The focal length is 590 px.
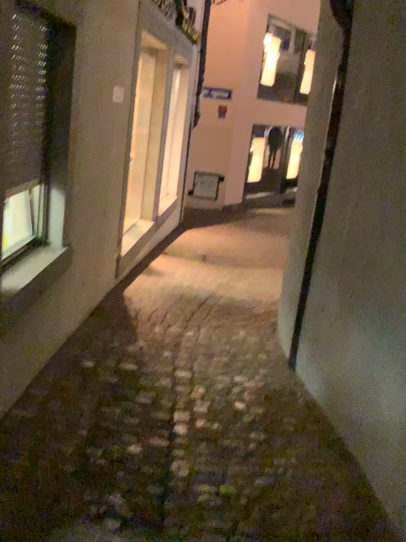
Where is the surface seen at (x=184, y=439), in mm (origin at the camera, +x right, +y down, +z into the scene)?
(-85, 773, 2778)

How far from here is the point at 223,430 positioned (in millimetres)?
2896

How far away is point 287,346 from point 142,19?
2943mm

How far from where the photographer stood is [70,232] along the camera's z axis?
3742 mm

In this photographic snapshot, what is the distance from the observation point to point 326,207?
334 cm

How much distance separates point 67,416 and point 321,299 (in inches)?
58.1

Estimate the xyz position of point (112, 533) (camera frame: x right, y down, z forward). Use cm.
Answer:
(-31, 88, 205)

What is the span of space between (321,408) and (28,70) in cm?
221

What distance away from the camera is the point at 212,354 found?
397cm

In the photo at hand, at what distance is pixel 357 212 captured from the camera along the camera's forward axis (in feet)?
9.26

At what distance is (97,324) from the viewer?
14.2ft

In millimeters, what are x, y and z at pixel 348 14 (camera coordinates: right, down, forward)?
(765, -1341, 3022)

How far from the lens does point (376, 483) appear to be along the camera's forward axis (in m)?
2.37

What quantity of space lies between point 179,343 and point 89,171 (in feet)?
4.33

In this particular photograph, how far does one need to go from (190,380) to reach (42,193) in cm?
135

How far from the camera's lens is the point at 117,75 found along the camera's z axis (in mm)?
4124

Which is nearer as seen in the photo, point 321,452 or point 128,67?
point 321,452

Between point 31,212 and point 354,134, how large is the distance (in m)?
1.69

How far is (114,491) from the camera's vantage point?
229 centimetres
